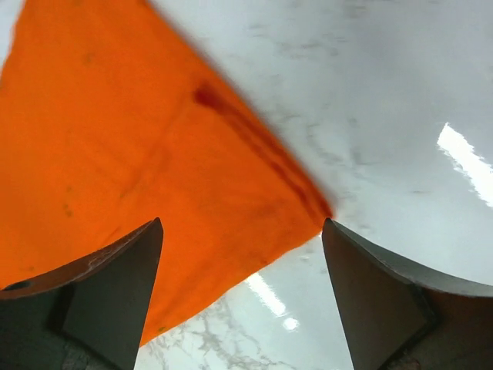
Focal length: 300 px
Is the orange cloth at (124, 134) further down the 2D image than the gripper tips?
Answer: no
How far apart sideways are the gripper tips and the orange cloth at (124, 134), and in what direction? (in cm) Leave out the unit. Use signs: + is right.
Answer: -10.1
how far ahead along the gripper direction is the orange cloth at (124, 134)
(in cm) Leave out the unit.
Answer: 12.0
